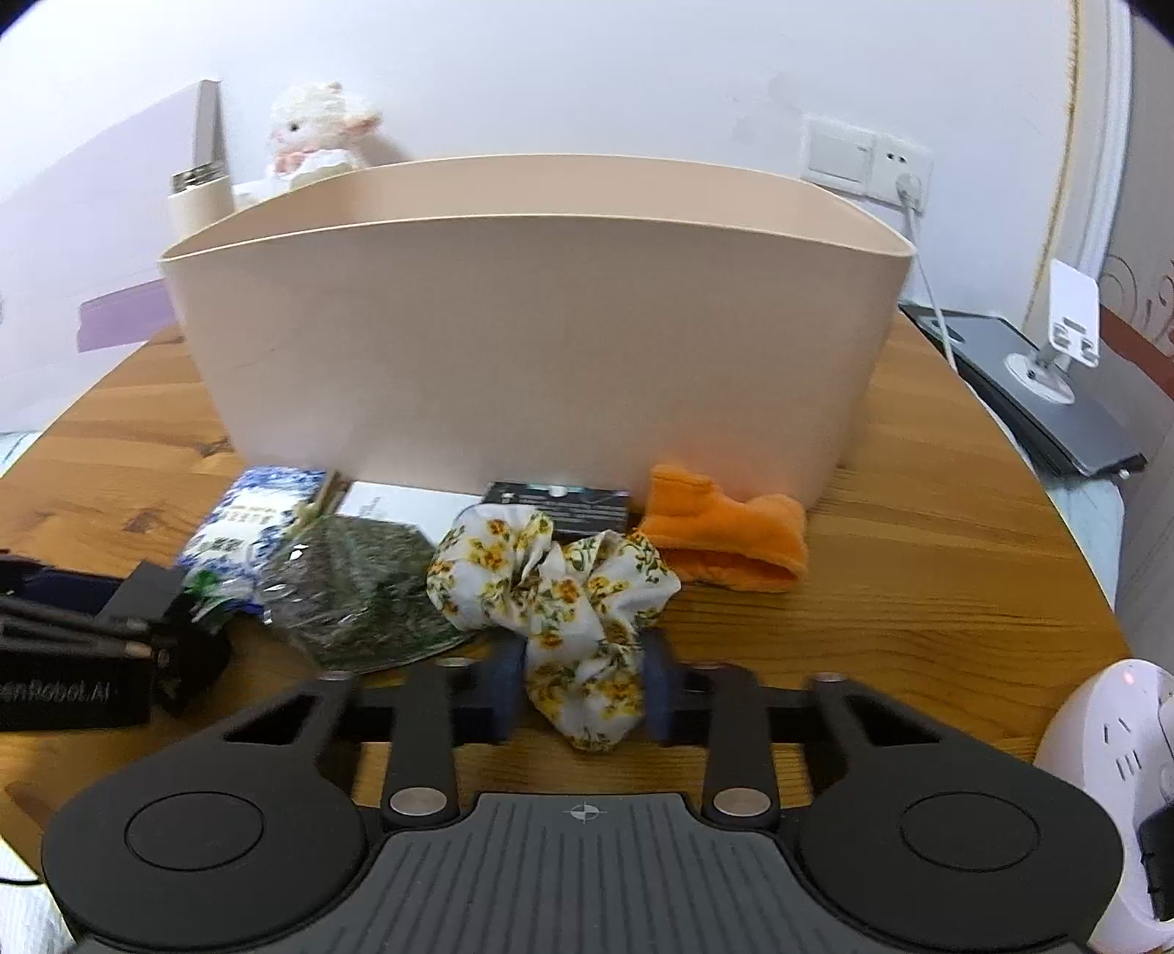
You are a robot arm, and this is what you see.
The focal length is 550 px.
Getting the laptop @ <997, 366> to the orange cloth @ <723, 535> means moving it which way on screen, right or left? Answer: Left
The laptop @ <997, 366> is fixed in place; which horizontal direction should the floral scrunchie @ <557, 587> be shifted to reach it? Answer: Right
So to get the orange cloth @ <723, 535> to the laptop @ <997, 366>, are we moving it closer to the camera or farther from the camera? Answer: Farther
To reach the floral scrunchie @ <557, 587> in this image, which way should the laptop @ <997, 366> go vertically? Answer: Down
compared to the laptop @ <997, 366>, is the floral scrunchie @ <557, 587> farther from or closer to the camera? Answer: Closer
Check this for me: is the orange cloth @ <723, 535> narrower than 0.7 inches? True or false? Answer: False
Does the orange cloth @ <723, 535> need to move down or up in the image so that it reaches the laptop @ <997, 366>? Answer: Up
